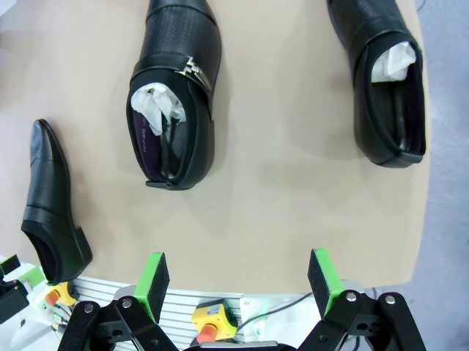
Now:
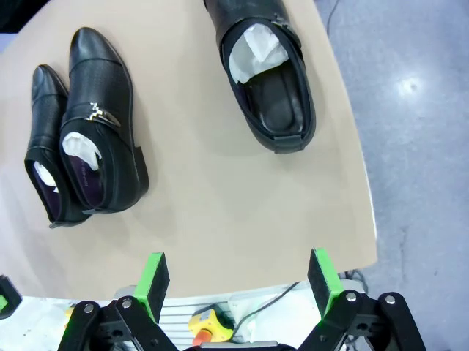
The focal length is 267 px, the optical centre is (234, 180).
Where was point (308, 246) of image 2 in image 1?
[359, 258]
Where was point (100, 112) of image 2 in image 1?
[196, 70]
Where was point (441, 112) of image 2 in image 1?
[452, 151]
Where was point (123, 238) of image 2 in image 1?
[158, 217]
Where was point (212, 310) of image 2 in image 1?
[222, 305]
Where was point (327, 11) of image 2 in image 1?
hidden
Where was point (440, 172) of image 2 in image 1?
[439, 208]
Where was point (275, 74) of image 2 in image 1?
[386, 88]
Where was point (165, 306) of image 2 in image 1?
[166, 293]
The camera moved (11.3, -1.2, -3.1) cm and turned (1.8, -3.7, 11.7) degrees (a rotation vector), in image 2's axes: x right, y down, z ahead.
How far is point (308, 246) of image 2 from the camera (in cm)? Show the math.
Match in image 1: (359, 258)
Lens distortion: too large to triangulate
Depth by eye ~ 35.2 cm
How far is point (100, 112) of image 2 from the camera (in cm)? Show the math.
Match in image 1: (196, 70)
Lens distortion: too large to triangulate
Depth by eye ~ 27.7 cm
